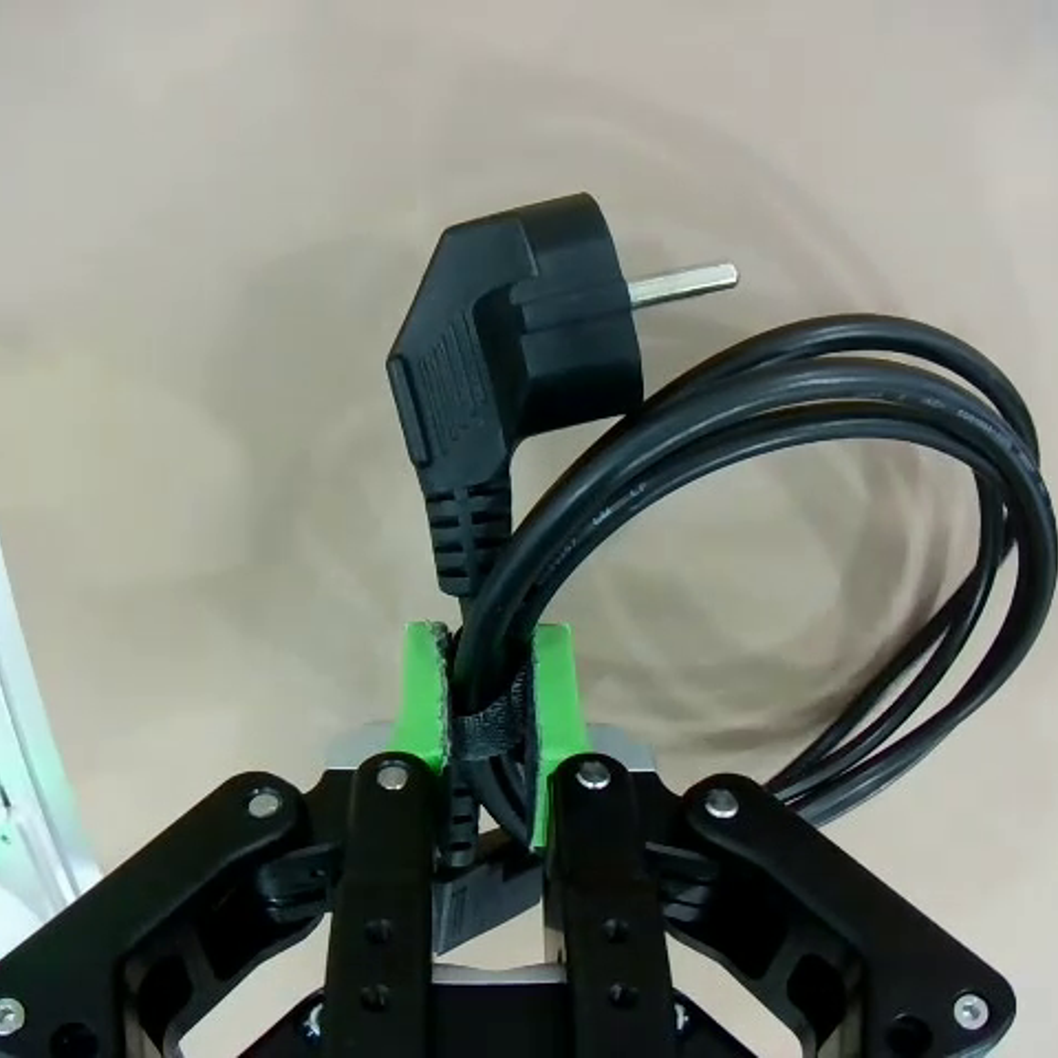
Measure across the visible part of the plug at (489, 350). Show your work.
True span ≈ 3.2 cm
Endpoints: (417, 294), (580, 422)
Span in the image = √((580 - 417)² + (422 - 294)²) = 207 px
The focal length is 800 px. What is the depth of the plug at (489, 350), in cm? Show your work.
Distance = focal length × true span / span in the image = 800 × 3.2 / 207 = 12.4 cm
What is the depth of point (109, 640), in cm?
21.1
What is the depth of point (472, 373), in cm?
11.9
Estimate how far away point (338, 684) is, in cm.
21.3
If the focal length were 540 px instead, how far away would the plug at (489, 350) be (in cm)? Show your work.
Distance = focal length × true span / span in the image = 540 × 3.2 / 207 = 8.3 cm
